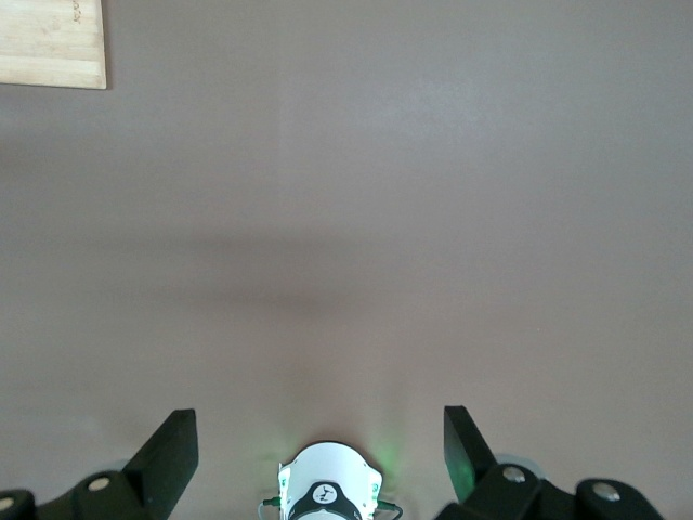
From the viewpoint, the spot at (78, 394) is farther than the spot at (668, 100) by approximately 16.0 centimetres.
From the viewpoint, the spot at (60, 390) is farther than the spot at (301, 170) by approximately 11.1 centimetres.
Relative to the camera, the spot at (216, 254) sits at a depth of 68.0 centimetres.
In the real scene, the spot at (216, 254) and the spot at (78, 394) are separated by 38.2 centimetres, point to point.
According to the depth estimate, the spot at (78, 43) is 61.0 centimetres from the camera.
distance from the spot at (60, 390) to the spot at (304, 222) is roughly 55.1 centimetres
